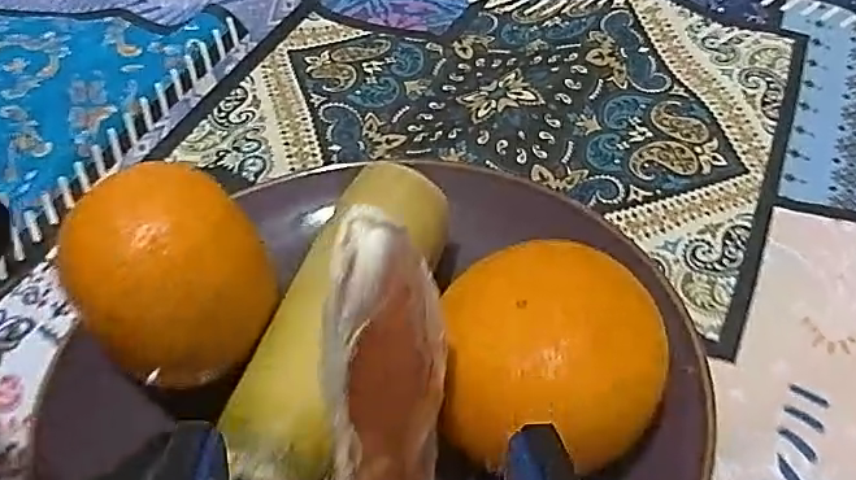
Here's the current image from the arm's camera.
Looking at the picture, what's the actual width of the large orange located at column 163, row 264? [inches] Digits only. 2.5
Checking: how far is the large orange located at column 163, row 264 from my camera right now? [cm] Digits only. 20.4
